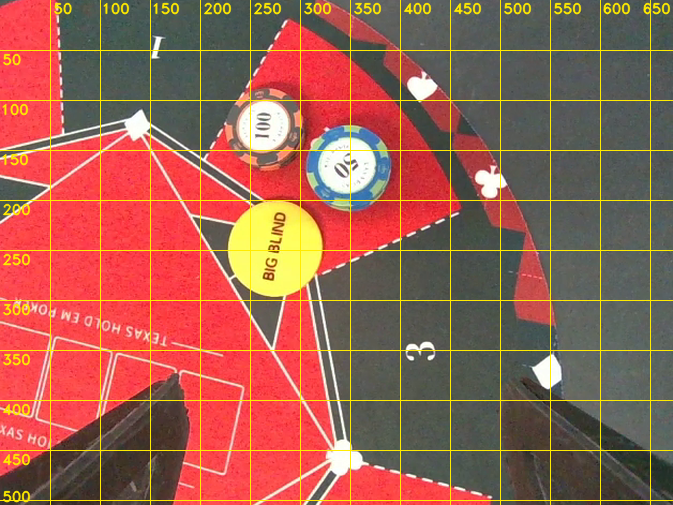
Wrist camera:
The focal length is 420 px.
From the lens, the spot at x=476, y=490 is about 194 mm away.
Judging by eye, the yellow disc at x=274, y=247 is 210 mm from the camera.
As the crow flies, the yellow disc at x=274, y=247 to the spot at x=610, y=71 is 186 mm.
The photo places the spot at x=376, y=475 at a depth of 199 mm.
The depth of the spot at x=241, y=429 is 208 mm.
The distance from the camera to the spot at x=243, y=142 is 210 mm.
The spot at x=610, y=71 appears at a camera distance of 206 mm.
